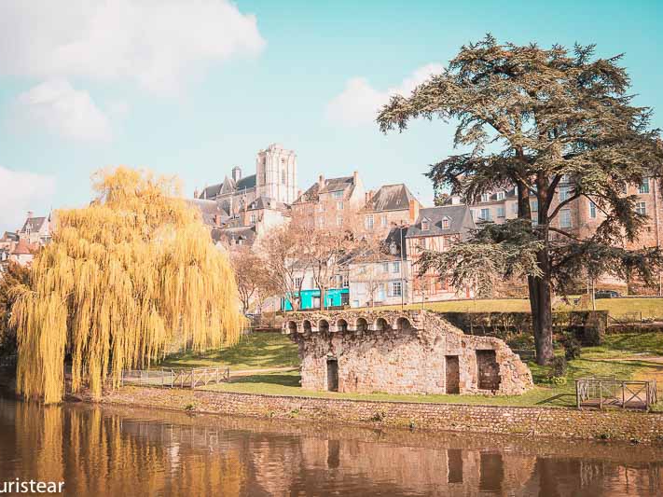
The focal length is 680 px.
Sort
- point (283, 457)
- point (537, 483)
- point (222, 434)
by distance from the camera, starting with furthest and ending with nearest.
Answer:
point (222, 434), point (283, 457), point (537, 483)

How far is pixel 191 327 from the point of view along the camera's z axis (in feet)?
108

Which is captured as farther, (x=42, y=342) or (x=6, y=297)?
(x=6, y=297)

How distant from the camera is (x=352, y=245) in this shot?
55384 millimetres

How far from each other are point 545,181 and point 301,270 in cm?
4197

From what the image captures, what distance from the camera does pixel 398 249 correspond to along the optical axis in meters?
68.0

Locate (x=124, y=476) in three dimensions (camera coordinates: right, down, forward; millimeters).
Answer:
(-5808, 6410, 19128)

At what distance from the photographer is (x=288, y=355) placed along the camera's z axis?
138 ft

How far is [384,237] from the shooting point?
73091mm

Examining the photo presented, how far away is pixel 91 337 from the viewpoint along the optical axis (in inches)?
1275

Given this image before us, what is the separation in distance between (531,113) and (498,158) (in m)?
2.38

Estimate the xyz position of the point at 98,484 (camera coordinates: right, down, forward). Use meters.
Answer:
(-6.23, 6.31, 18.22)

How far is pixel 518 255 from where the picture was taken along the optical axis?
1036 inches

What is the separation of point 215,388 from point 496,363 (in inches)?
496

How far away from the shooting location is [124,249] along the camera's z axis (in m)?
33.4

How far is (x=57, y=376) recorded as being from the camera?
3191cm

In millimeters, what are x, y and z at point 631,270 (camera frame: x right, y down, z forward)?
(12161, 907, 27715)

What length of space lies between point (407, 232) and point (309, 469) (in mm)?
49947

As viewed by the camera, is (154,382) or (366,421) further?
(154,382)

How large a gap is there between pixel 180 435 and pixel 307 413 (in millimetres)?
4912

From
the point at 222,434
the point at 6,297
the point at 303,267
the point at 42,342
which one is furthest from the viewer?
the point at 303,267

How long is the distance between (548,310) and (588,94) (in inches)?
367

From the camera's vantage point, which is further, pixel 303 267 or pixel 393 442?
pixel 303 267
